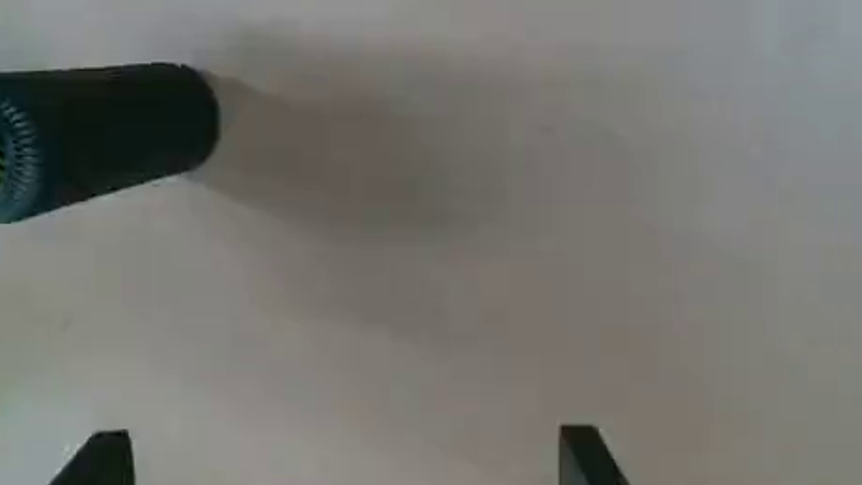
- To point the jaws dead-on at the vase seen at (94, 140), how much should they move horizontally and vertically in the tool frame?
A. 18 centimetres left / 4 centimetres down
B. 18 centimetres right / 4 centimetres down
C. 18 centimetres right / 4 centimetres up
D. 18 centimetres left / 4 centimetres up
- D.
